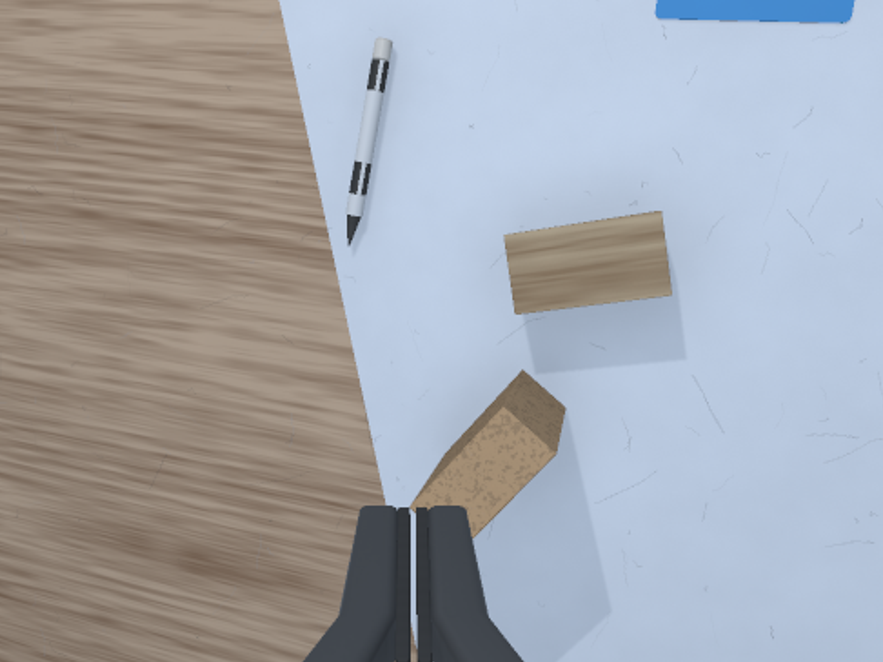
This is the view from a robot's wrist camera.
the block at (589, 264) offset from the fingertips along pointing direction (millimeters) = 228
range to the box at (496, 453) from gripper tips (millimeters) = 198
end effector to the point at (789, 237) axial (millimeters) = 238
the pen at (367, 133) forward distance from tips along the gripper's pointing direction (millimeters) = 298
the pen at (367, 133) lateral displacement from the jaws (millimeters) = 23 to the left
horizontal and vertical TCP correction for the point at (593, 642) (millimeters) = 105 to the right and 257 down
